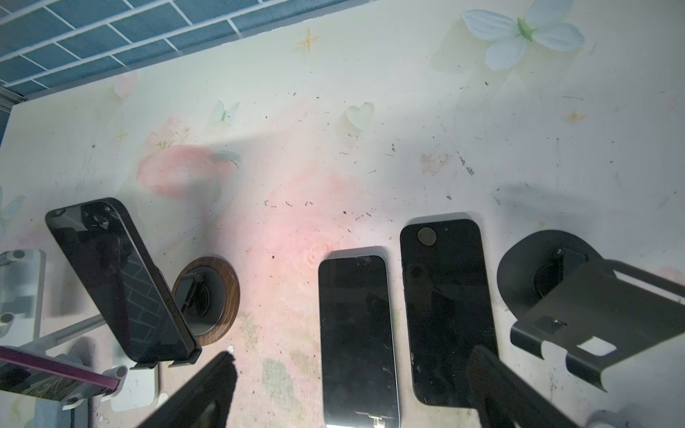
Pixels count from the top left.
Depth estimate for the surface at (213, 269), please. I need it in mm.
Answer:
The distance between the lens and the surface at (213, 269) is 283 mm.
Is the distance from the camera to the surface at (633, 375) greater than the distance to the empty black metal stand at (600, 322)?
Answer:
Yep.
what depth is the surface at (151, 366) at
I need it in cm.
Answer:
The surface at (151, 366) appears at a camera distance of 23.0 cm.
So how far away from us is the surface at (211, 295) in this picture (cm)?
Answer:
The camera sees the surface at (211, 295) at a depth of 27.4 cm.
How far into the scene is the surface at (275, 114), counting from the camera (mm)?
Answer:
The camera sees the surface at (275, 114) at a depth of 317 mm.
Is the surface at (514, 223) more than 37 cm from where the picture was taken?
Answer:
Nope.
